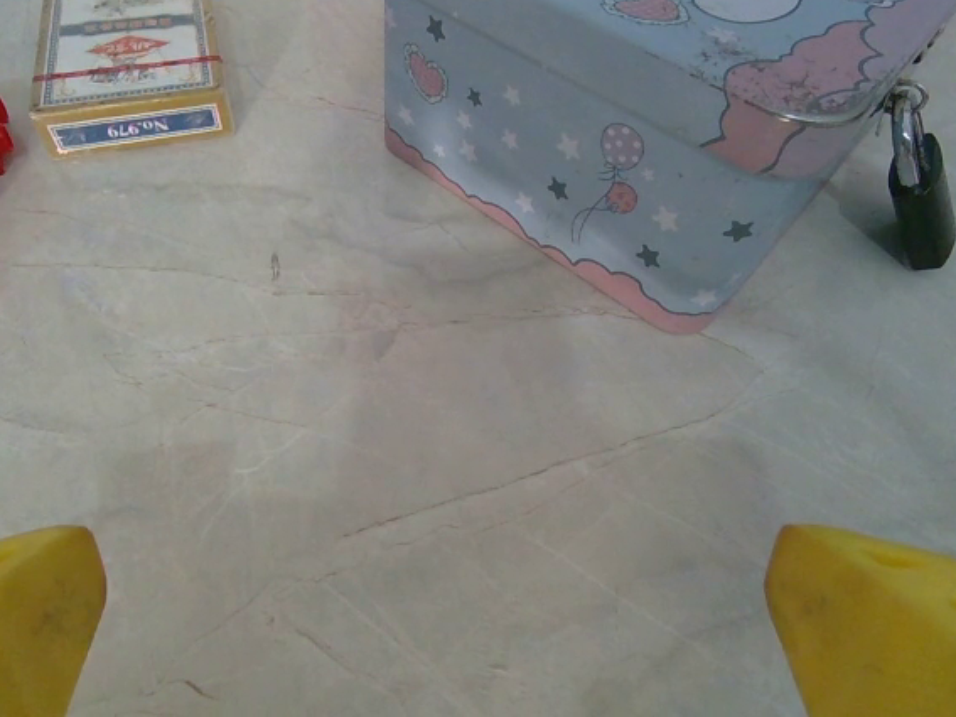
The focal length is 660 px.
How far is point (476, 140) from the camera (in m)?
0.191
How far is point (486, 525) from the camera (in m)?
0.149
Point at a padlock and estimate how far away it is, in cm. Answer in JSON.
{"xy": [923, 211], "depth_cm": 19.0}
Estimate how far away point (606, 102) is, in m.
0.151
